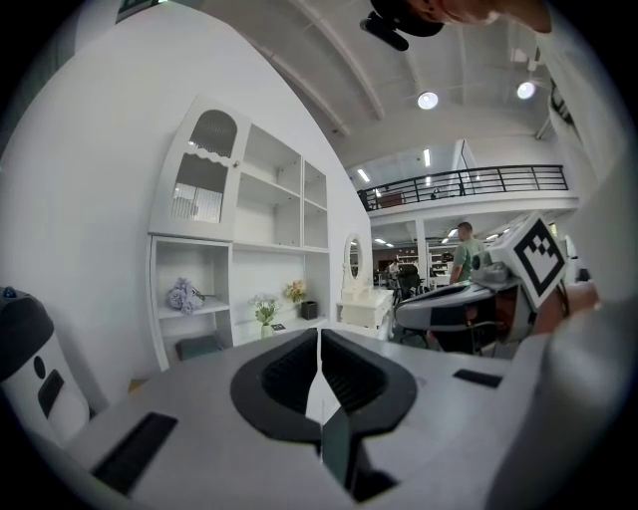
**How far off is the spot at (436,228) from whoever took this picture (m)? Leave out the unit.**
4.34

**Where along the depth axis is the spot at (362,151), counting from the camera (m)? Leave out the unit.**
4.37

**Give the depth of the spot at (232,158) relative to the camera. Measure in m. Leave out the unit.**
0.53

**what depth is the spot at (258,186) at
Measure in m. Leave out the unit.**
0.72

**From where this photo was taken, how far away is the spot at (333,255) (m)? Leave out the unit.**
1.63

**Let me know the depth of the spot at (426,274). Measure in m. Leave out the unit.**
3.44

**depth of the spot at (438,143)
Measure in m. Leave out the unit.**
3.20

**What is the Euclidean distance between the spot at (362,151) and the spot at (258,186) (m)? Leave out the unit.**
5.10

